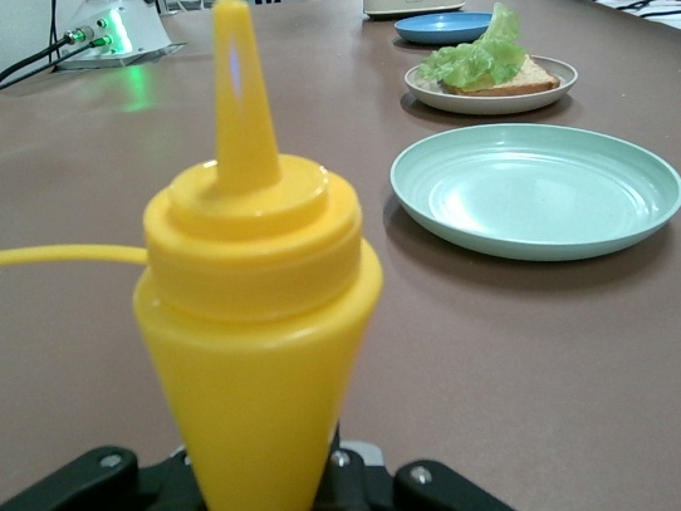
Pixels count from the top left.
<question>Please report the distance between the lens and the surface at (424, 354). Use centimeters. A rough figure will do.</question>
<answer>The depth is 25 cm.</answer>
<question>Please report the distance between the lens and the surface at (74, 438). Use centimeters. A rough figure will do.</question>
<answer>The depth is 23 cm.</answer>
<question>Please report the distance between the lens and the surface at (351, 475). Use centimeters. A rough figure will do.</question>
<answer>The depth is 11 cm.</answer>
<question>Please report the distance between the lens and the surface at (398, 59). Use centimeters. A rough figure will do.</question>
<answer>The depth is 78 cm.</answer>
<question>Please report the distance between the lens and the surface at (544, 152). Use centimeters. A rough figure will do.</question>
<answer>The depth is 42 cm.</answer>
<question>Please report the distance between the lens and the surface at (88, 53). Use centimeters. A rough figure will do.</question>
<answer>The depth is 96 cm.</answer>
